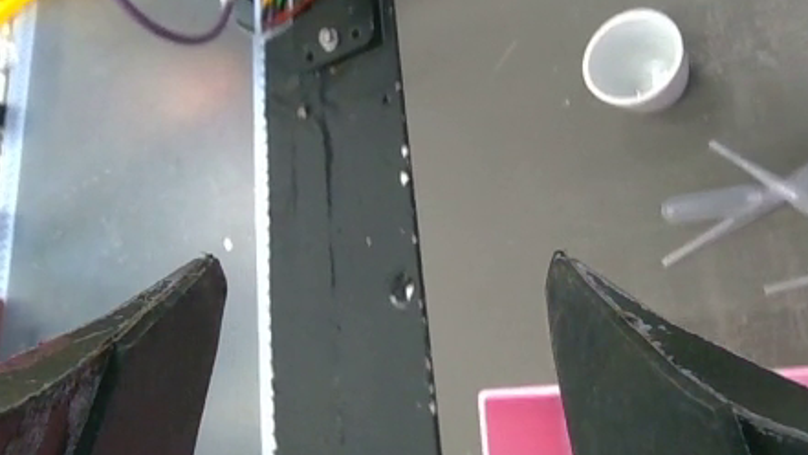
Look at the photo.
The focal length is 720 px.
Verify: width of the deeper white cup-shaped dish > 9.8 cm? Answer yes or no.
no
